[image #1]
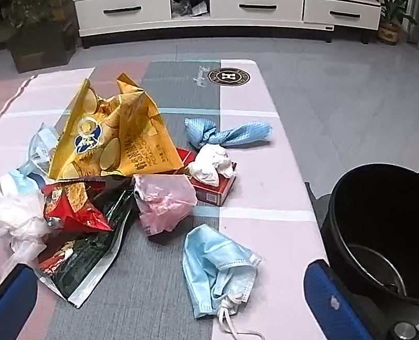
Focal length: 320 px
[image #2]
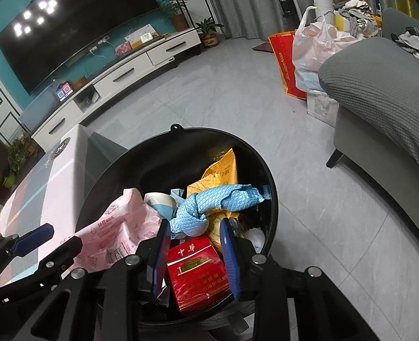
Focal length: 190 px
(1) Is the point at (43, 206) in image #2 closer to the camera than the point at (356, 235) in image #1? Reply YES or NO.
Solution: YES.
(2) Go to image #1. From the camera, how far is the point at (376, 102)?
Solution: Roughly 140.9cm.
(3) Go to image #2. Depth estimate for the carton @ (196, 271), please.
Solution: Roughly 16.5cm.
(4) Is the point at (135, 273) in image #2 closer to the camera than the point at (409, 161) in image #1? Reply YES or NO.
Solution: YES.
